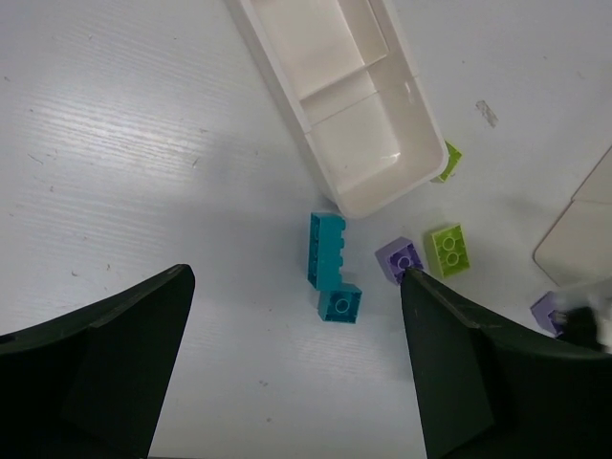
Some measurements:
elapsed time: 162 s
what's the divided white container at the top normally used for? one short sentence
It's normally used for holding and sorting small items.

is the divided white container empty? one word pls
Yes

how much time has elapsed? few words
162 seconds

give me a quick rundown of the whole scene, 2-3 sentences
A wrist-camera view looks down on a light, scuffed surface with dark gripper fingers at the bottom corners. An empty white divided container sits at the top, with teal, purple and lime green toy bricks scattered below and beside it. Another pale object is partly visible at the right edge, near a blurry dark shape.

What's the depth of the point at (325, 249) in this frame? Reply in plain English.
The range from the camera to the point at (325, 249) is 12.3 inches.

